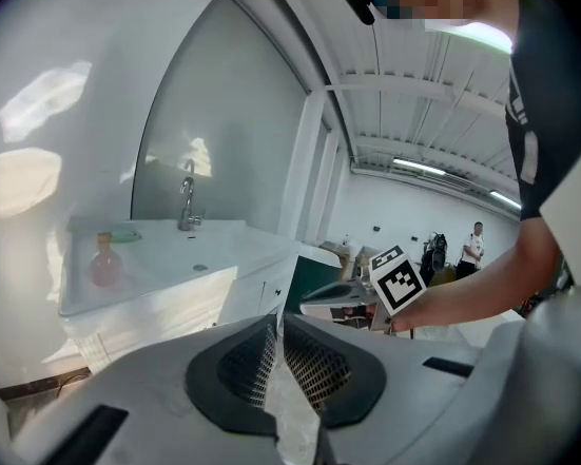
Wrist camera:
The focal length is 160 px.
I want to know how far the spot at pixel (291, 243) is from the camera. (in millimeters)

~919 mm.

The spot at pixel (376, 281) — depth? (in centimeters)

~19.9 cm.

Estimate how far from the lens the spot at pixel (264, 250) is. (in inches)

~26.2 in.

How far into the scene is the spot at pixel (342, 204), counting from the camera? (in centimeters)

~441.8 cm.

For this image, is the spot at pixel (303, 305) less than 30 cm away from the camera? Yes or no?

Yes.

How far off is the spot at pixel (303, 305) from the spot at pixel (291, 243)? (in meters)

~0.662 m.

